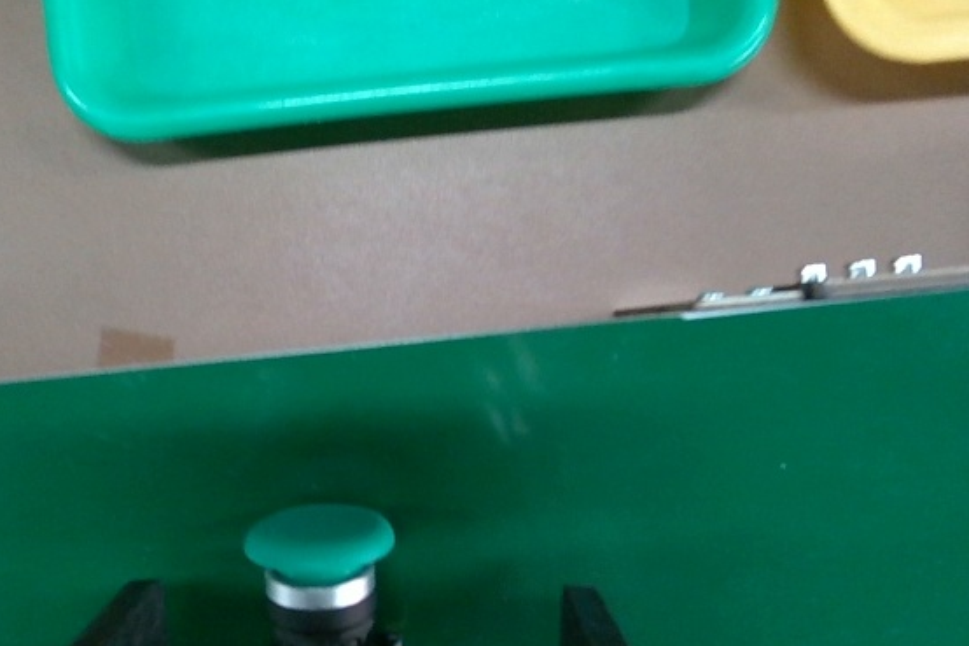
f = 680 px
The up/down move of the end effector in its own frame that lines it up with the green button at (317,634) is 0.3 in down.
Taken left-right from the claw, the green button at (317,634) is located 0.5 in to the left.
